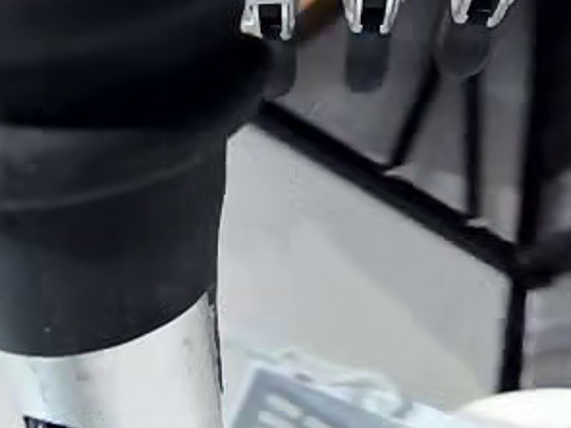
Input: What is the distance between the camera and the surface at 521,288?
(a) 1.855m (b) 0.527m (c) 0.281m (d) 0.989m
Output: d
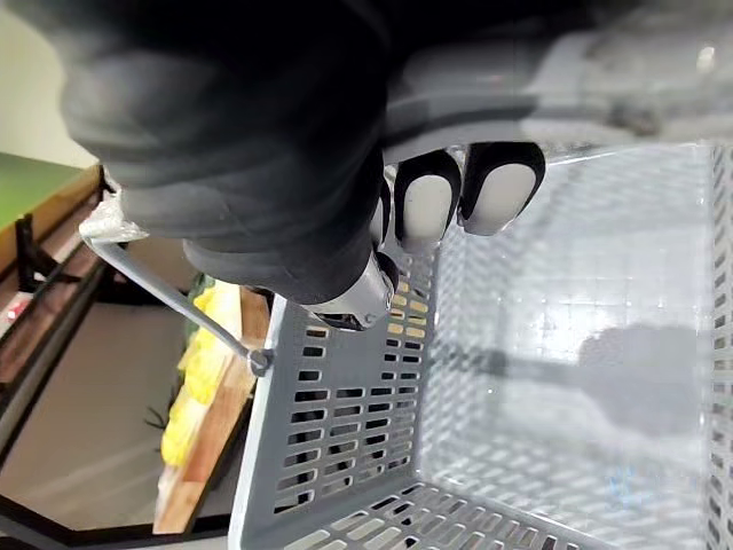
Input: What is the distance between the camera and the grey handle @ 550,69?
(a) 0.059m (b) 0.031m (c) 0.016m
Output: a
